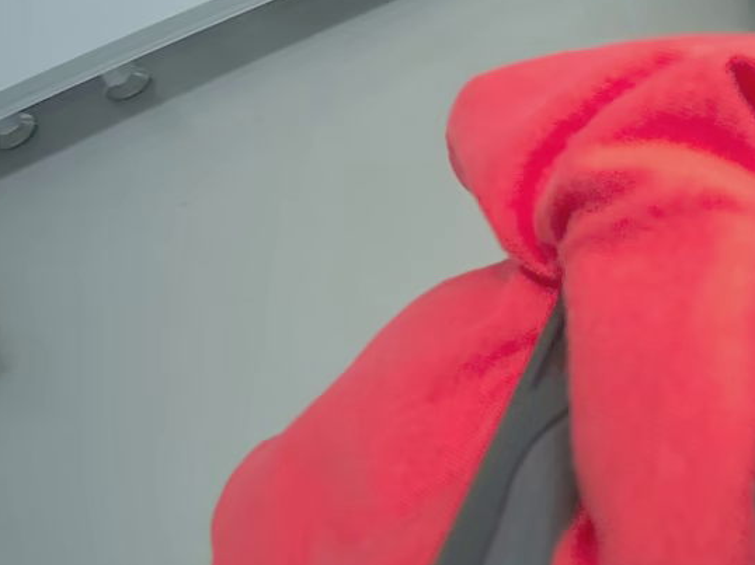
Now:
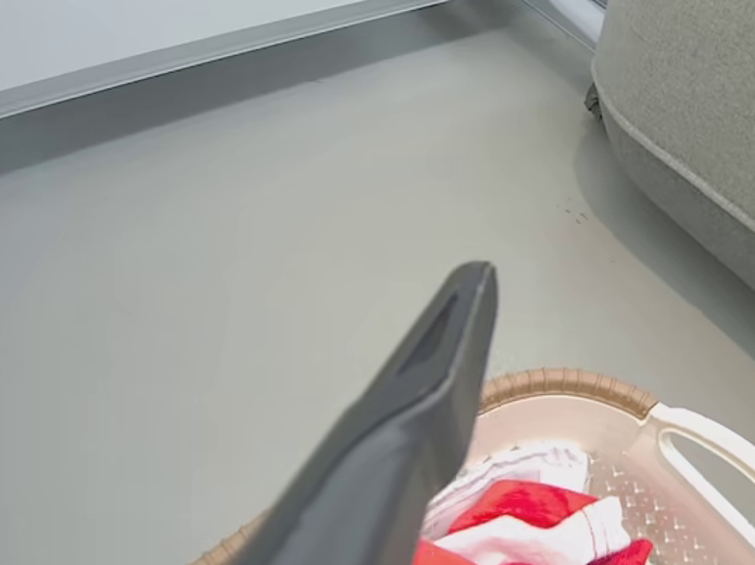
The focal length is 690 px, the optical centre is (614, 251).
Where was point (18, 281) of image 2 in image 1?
[280, 145]
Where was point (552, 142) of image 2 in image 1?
out of view
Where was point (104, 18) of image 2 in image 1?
out of view
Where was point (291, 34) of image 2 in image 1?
out of view
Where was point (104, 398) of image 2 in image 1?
[354, 236]
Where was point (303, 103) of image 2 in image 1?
out of view
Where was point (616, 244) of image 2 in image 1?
out of view
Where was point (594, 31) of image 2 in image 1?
out of view
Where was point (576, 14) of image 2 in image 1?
out of view
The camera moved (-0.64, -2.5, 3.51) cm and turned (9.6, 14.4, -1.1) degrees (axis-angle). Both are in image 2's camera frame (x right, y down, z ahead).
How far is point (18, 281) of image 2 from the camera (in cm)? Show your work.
Match in image 1: (280, 145)
Lens distortion: too large to triangulate
Depth: about 43.5 cm
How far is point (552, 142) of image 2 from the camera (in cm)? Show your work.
Match in image 1: out of view, so can't triangulate
Depth: about 63.9 cm
